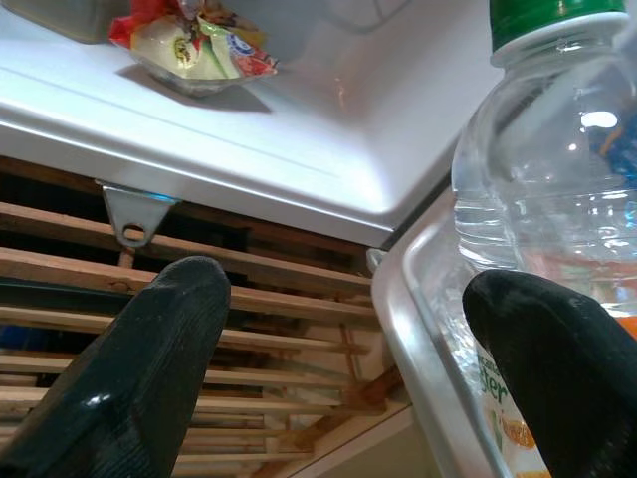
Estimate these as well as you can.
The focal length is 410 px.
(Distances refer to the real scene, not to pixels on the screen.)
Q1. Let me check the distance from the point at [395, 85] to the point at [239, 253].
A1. 202 millimetres.

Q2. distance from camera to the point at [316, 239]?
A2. 318 millimetres.

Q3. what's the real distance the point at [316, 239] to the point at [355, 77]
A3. 180 millimetres.

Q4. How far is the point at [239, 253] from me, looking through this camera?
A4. 287 millimetres.

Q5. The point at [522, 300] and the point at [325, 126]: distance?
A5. 309 millimetres.

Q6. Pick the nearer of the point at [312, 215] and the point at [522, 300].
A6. The point at [522, 300].

